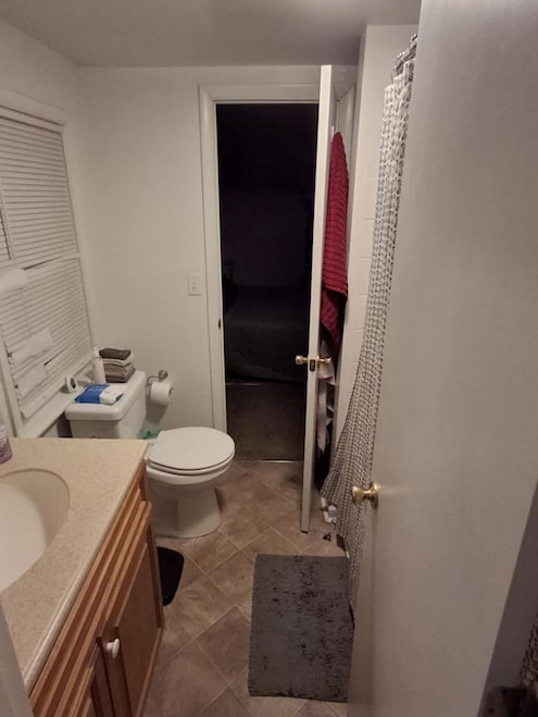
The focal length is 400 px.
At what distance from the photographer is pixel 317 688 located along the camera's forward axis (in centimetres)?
146

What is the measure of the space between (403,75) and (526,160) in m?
0.98

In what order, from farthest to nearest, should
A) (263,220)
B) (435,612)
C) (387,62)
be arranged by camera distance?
(263,220), (387,62), (435,612)

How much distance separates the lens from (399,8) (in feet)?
4.62

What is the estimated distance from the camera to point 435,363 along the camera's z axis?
0.66 meters

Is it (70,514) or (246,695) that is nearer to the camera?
(70,514)

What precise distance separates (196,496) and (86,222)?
1.54 meters

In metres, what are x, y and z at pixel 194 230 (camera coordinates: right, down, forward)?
(-0.41, -0.69, 2.13)

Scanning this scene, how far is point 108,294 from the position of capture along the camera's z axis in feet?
7.29

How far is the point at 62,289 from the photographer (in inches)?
72.4

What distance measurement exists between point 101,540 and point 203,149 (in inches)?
72.3

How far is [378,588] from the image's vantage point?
39.0 inches

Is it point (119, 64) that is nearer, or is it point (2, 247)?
point (2, 247)

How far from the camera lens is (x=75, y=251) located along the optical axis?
1.96m

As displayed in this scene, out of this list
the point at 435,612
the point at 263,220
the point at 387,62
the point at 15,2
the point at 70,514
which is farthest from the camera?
the point at 263,220

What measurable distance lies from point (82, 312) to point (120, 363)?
0.36m

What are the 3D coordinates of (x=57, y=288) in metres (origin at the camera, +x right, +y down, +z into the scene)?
(-0.98, -0.32, 1.79)

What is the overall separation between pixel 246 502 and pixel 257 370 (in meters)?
1.38

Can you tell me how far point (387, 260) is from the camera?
1404mm

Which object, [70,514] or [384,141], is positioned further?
[384,141]

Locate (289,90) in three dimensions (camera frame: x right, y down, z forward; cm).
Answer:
(9, -131, 196)

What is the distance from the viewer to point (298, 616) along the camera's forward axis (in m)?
1.69

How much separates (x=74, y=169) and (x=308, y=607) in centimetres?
228
